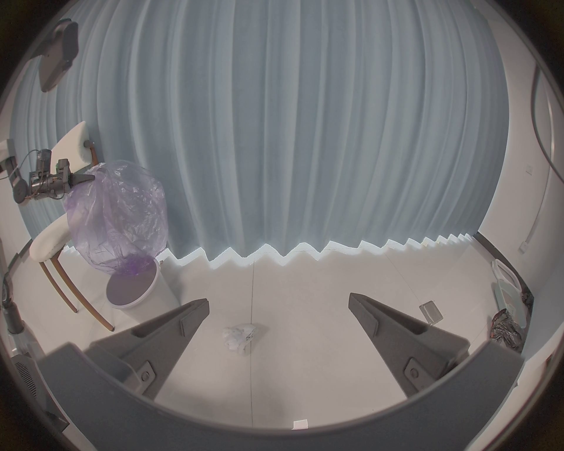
Compute the depth of the spot at pixel column 348, row 292 in camera coordinates. Measure in m.
0.641 m
Say whether the spot at pixel column 241, row 327 is located less than 1 m from the camera that shot this. Return a boolean.
true
Compute the depth of the spot at pixel column 217, row 229 in camera coordinates. Measure in m.
0.713 m
